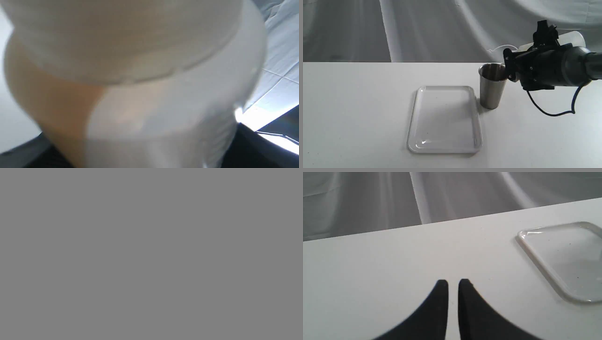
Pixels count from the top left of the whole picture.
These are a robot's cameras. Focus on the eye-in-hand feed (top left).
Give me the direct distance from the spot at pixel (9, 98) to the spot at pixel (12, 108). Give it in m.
approx. 0.028 m
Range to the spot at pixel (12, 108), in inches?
approx. 12.4 in
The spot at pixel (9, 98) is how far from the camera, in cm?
approx. 29.4 cm
